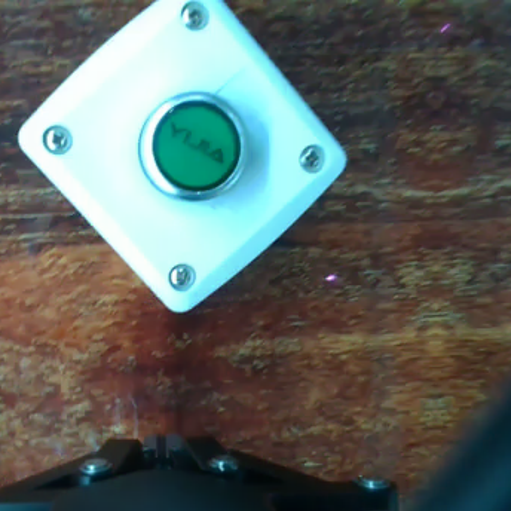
Operator: Point to a green button, then give the depth in metres.
Robot: <183, 149>, 0.180 meters
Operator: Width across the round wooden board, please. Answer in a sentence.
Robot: I'd need a view that shows the round wooden board, and this one doesn't.
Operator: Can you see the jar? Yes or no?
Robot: no
